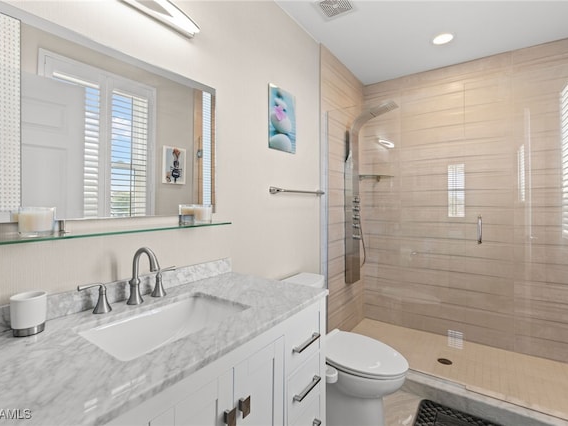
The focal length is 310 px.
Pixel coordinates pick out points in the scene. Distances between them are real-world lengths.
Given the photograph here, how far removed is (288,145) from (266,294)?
1.15 meters

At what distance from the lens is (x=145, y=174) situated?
1198mm

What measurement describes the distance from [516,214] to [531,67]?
4.01ft

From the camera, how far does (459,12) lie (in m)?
2.07

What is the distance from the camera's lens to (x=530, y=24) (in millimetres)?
2194

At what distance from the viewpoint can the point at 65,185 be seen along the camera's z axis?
977 mm

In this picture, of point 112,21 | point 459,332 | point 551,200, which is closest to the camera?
point 112,21

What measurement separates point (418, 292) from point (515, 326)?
698mm

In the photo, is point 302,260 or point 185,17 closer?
point 185,17

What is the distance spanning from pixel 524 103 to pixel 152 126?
97.9 inches

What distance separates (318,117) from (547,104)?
1570 millimetres

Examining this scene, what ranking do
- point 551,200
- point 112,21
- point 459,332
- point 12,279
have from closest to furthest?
point 12,279, point 112,21, point 551,200, point 459,332

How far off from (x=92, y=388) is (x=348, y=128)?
8.59 feet

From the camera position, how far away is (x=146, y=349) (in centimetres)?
100

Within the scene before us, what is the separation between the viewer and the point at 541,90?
7.00 ft

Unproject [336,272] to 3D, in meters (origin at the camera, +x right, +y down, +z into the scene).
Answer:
(0.45, 0.51, 2.63)

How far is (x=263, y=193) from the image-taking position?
1.82 metres

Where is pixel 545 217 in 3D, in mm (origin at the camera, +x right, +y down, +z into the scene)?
(1849, 32, 2181)

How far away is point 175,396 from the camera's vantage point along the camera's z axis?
0.66m

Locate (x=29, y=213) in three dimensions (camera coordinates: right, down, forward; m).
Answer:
(-0.72, 0.00, 0.86)

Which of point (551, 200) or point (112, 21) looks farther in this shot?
point (551, 200)

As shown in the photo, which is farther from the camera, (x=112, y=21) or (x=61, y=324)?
(x=112, y=21)

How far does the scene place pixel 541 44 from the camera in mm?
2436
